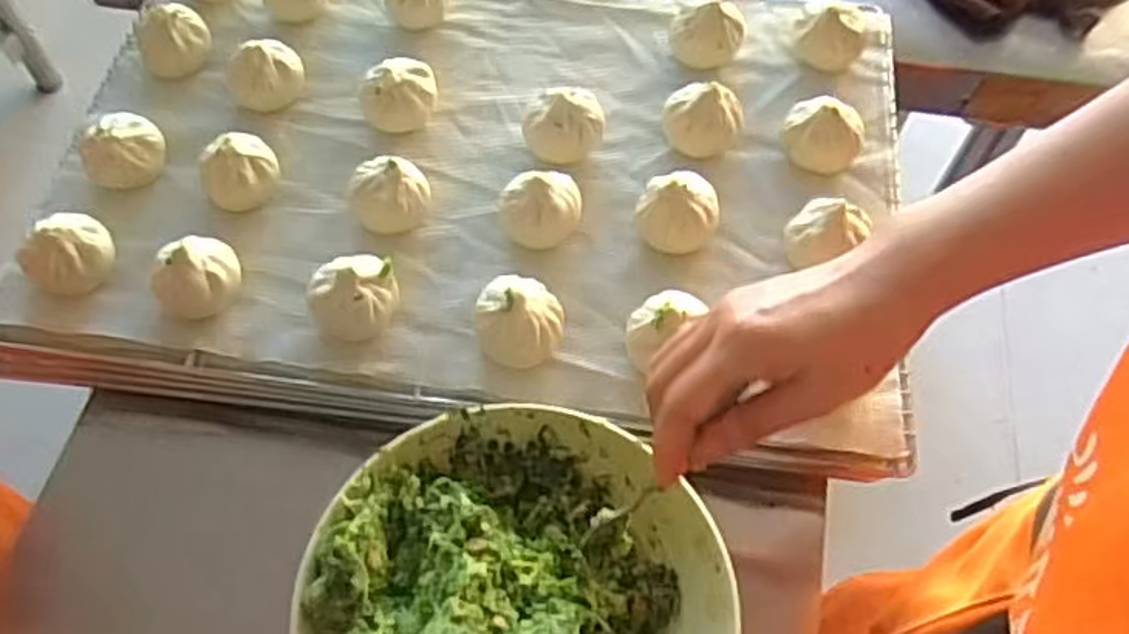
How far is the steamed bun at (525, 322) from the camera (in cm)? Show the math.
Opposite edges: (517, 274), (517, 370)
Physical span ~ 5.9 cm
Span in pixels = 370 - 274 = 96 px
Focal length ~ 940 px
Depth = focal length * physical span / span in pixels = 940 * 5.9 / 96 = 57.8 cm
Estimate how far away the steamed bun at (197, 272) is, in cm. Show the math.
Opposite edges: (151, 278), (242, 278)
Physical span ~ 5.9 cm
Span in pixels = 242 - 151 = 91 px
Depth = focal length * physical span / span in pixels = 940 * 5.9 / 91 = 60.9 cm
